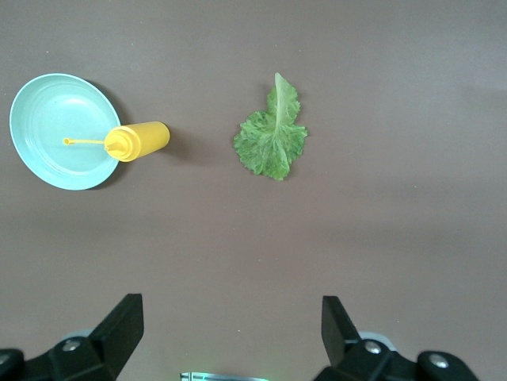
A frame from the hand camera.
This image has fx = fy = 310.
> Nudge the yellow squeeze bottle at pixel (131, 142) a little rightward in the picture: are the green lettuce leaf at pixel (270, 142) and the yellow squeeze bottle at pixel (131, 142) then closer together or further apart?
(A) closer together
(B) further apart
(A)
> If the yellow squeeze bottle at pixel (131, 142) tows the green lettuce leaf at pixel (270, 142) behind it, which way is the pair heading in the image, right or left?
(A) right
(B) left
(B)
